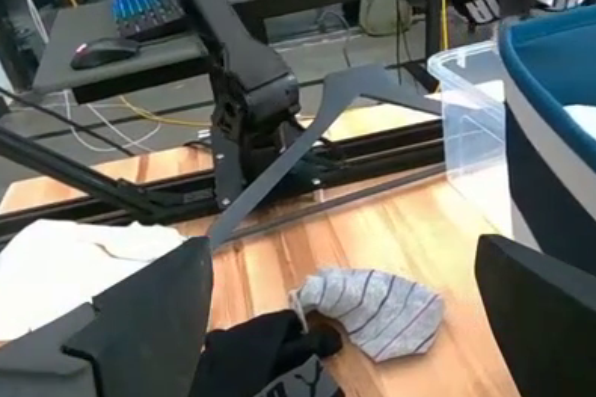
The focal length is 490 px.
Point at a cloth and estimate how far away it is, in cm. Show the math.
Position in the image: (390, 311)
Endpoints: (318, 275), (432, 342)
Span in the image = √((432 − 318)² + (342 − 275)²) = 132 px
Real span ≈ 10.4 cm
Distance from the camera = focal length × real span / span in the image = 490 × 10.4 / 132 = 38.6 cm
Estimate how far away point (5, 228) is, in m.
0.569
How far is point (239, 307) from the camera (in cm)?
44.8
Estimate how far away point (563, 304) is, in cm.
7.5
